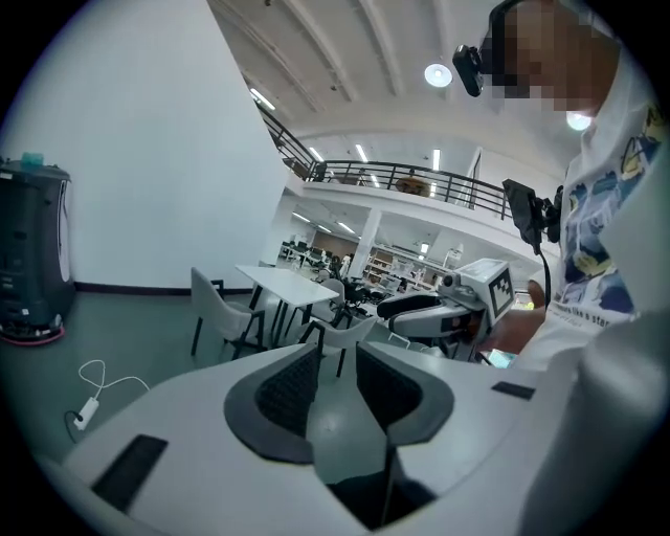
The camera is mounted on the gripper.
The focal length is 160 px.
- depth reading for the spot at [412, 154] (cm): 499
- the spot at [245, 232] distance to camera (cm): 207
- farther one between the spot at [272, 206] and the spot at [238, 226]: spot at [272, 206]
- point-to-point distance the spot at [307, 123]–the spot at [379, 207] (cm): 423
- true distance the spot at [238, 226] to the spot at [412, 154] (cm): 654
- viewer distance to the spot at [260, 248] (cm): 239
